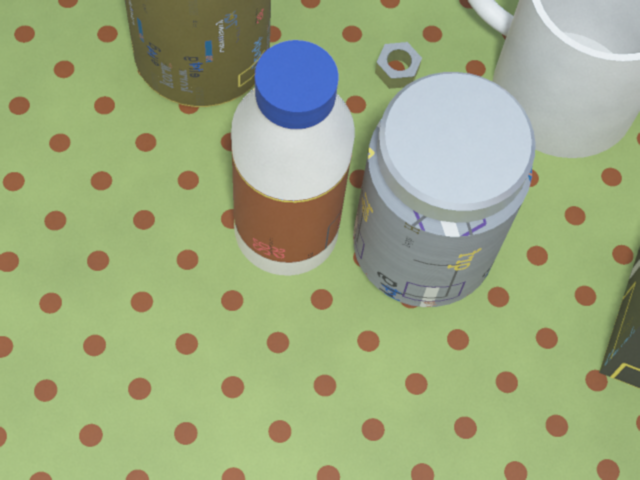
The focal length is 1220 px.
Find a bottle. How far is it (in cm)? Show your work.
Location: (291, 160)
Edges: (232, 157), (350, 157)
Size in the image = 350 - 232 = 118 px
Real size ~ 4.6 cm
Depth = focal length * real size / size in the image = 1220 * 4.6 / 118 = 47.6 cm
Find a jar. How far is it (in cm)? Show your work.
Location: (442, 187)
Edges: (368, 154), (512, 223)
Size in the image = sqrt((512 - 368)**2 + (223 - 154)**2) = 160 px
Real size ~ 6.3 cm
Depth = focal length * real size / size in the image = 1220 * 6.3 / 160 = 48.0 cm
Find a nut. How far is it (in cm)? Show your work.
Location: (400, 55)
Edges: (381, 78), (413, 49)
Size in the image = sqrt((413 - 381)**2 + (78 - 49)**2) = 43 px
Real size ~ 2.1 cm
Depth = focal length * real size / size in the image = 1220 * 2.1 / 43 = 59.6 cm
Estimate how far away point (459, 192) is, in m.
0.45
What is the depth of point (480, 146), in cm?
46.3
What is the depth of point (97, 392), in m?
0.52
